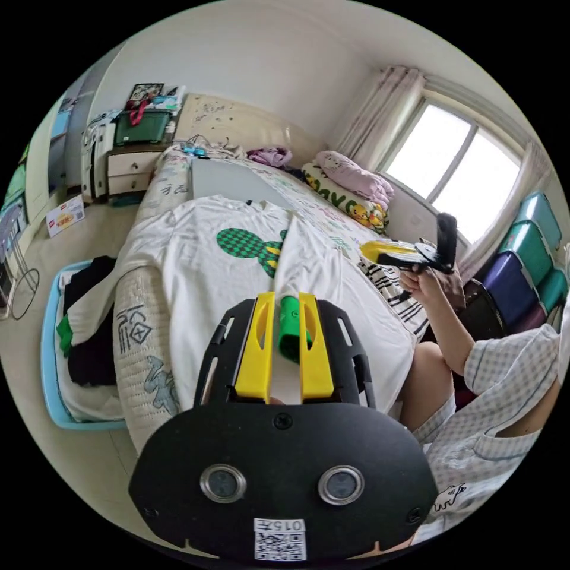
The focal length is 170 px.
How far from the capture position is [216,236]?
1.370ft

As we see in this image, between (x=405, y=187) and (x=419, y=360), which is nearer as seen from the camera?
(x=419, y=360)

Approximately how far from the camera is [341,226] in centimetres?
103.8

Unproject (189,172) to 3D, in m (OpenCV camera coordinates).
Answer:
(-0.596, -0.715, 0.759)

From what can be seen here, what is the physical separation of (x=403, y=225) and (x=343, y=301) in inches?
78.76

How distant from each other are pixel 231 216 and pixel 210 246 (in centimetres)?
20.0

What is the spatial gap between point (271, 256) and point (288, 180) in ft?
4.818

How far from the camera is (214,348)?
78 millimetres

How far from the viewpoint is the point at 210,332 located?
249mm

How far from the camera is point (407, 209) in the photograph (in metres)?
1.631

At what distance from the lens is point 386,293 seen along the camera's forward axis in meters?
0.630

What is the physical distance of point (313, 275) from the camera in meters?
0.461

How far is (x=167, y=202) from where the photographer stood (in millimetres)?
488

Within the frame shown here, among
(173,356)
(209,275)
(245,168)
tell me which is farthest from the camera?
(245,168)

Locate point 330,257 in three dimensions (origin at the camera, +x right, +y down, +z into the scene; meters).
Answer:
(0.158, -0.119, 0.591)

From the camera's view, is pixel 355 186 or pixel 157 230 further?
pixel 355 186

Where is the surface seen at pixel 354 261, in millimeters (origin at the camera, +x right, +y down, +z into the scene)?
(306, -129, 721)

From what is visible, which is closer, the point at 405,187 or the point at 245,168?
the point at 245,168

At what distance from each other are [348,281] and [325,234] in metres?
0.357

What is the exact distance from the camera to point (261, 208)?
26.07 inches

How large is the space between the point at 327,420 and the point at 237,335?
6.0cm

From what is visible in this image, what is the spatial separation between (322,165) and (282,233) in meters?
1.714

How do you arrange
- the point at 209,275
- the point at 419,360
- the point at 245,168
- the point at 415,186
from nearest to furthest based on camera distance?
the point at 209,275 → the point at 419,360 → the point at 245,168 → the point at 415,186
